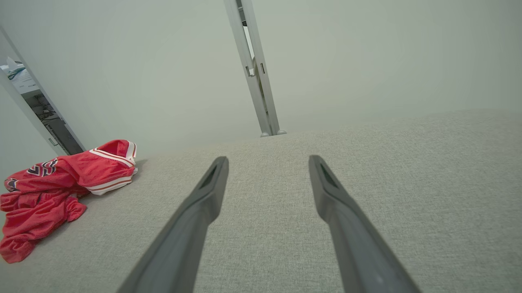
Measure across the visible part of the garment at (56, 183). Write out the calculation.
Actual span: about 13.4 cm
Edge pixels: (41, 162), (80, 216)
Span in the image = sqrt((80 - 41)^2 + (216 - 162)^2) = 67 px
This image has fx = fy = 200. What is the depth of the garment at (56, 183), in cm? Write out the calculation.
Distance from the camera = focal length * actual span / span in the image = 200 * 13.4 / 67 = 40.0 cm
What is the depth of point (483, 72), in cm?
58.5
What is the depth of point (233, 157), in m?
0.426
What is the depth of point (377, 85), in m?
0.664
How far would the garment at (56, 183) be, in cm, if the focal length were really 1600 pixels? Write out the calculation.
Distance from the camera = focal length * actual span / span in the image = 1600 * 13.4 / 67 = 320.0 cm
